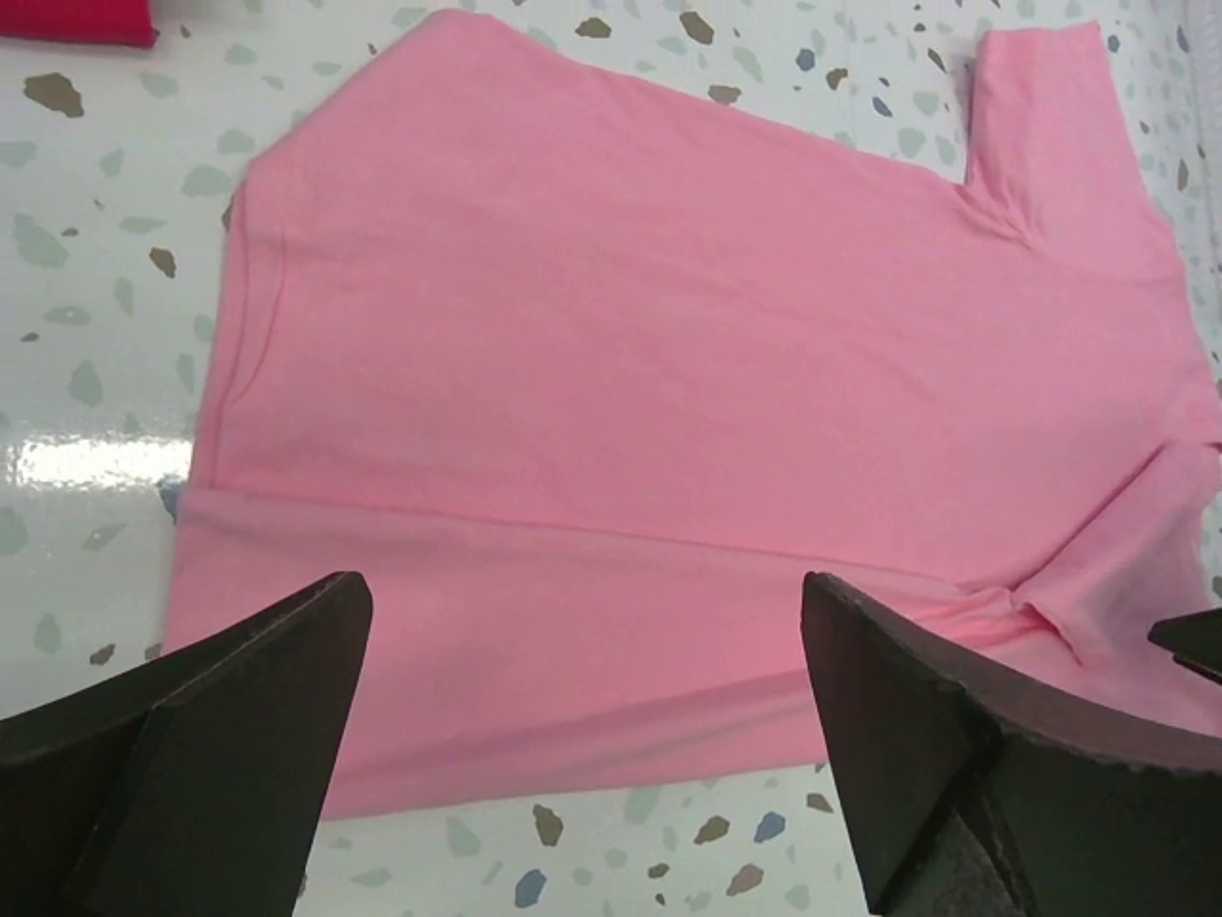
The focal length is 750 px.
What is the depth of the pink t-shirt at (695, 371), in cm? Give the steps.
Physical span ≈ 34.0 cm
Edge pixels: (695, 100), (695, 776)
Span in the image = 776 − 100 = 676 px
Depth = focal length × physical span ÷ span in the image = 750 × 34.0 ÷ 676 = 37.7 cm
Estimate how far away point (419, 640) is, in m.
0.30
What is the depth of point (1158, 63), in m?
0.57
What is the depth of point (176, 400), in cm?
28.0
